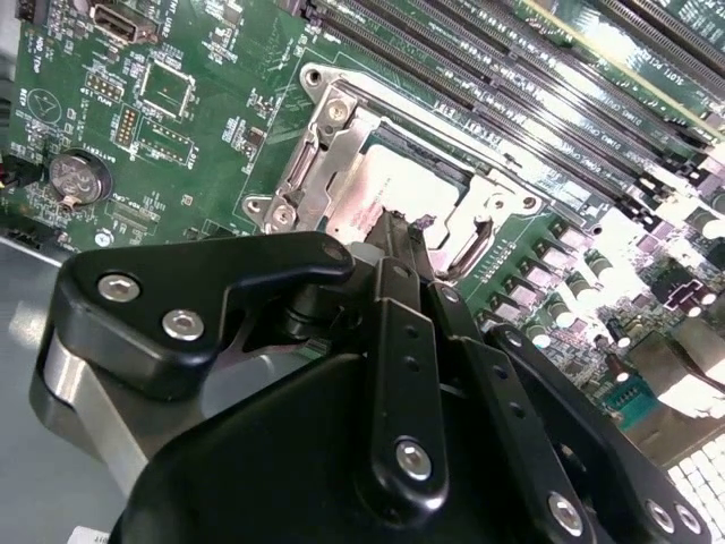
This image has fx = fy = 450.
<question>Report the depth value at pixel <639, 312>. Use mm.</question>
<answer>200 millimeters</answer>
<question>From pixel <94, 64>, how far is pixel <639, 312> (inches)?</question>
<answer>10 inches</answer>
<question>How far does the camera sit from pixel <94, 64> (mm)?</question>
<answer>158 millimeters</answer>
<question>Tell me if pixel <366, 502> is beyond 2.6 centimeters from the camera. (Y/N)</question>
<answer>Y</answer>
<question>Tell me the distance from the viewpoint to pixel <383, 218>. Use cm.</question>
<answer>16 centimeters</answer>
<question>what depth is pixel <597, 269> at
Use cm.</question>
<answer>18 centimeters</answer>
